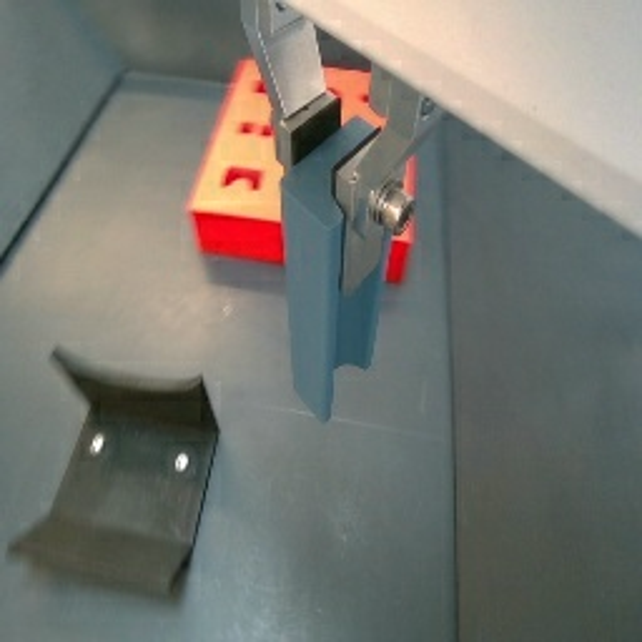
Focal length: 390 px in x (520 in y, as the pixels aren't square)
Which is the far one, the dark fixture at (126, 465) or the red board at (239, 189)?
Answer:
The red board
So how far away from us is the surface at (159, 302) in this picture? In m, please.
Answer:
0.413 m
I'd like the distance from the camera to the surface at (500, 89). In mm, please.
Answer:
67 mm
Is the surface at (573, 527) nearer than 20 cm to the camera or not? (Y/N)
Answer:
N
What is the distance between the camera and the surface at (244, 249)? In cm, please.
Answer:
43.1 cm
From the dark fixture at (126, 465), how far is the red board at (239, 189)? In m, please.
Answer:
0.230 m
